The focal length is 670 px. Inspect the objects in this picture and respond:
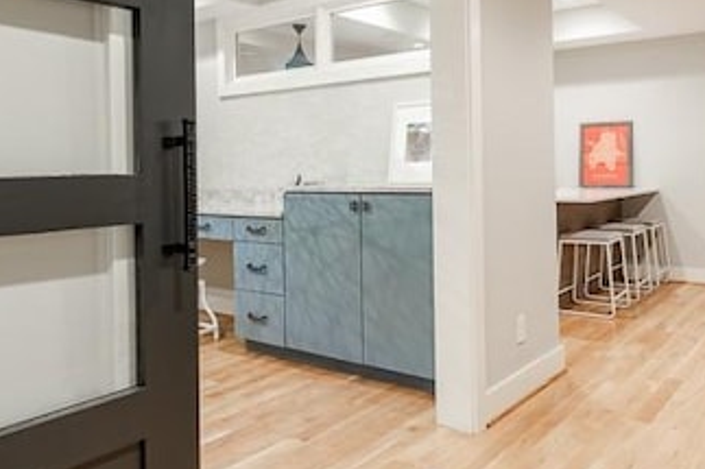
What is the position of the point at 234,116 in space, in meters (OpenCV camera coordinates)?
(-0.87, -0.90, 5.07)

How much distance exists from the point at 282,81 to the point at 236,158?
0.74 meters

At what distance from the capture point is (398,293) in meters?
3.40

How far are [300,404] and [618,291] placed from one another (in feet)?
11.0

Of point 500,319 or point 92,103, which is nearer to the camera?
point 92,103

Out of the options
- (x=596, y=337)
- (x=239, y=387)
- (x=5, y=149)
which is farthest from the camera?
(x=596, y=337)

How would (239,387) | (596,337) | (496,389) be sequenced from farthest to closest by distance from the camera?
1. (596,337)
2. (239,387)
3. (496,389)

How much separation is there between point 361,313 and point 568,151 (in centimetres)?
393

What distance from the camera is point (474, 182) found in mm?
2823

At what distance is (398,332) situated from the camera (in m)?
3.43

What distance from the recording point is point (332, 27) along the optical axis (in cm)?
438

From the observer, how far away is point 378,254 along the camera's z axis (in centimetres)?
344

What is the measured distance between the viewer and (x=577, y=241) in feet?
16.1

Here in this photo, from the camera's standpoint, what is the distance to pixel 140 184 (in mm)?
1404

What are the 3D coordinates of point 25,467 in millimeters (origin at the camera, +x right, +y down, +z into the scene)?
(-579, 409, 1301)

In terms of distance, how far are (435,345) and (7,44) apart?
2.24 metres

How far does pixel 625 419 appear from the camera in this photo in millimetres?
2968

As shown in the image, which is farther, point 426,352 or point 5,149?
point 426,352

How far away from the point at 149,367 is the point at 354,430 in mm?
1664

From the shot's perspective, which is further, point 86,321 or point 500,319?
point 500,319

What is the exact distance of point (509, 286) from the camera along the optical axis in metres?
3.13

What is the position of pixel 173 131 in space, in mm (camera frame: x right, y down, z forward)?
(-377, -222, 1445)

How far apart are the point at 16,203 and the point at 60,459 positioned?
482 millimetres
